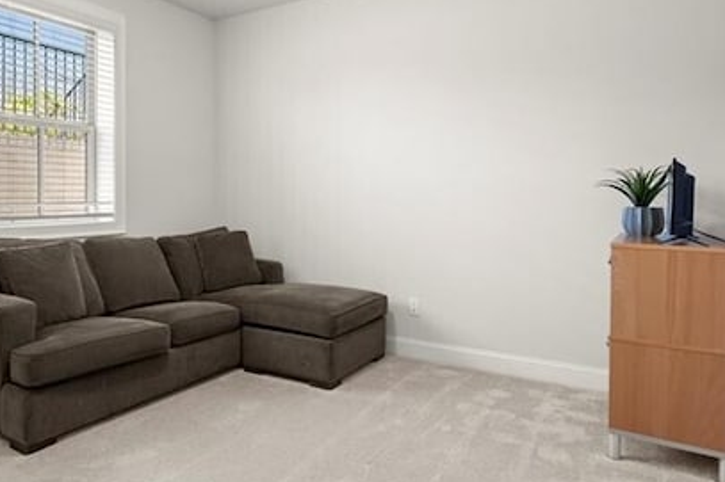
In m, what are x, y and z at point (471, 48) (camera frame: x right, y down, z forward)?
(0.69, -1.25, 3.67)

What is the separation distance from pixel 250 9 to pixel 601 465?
12.9 feet

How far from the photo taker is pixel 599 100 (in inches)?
132

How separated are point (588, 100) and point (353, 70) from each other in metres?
1.60

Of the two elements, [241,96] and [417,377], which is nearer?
[417,377]

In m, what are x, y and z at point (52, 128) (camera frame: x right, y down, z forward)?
(-2.05, -0.74, 3.50)

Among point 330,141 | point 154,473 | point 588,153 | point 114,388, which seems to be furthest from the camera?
point 330,141

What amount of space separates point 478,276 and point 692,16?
6.04 ft

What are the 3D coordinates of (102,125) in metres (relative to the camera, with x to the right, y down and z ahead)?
(-1.85, -0.82, 3.80)

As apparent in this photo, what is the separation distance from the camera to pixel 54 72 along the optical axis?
3.48 m

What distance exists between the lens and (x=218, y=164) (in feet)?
15.8

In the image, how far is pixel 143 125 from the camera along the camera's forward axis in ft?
13.3

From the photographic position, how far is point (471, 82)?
369 centimetres

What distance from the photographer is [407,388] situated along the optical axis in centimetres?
337

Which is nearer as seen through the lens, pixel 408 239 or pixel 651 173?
pixel 651 173

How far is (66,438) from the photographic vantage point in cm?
249

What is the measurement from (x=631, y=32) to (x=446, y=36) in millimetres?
1076

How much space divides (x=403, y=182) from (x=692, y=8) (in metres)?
1.87

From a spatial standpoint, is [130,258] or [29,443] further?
[130,258]

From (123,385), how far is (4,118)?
5.89 feet

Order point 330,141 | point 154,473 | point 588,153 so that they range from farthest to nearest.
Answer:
1. point 330,141
2. point 588,153
3. point 154,473

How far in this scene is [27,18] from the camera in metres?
3.25

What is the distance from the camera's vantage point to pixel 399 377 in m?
3.57
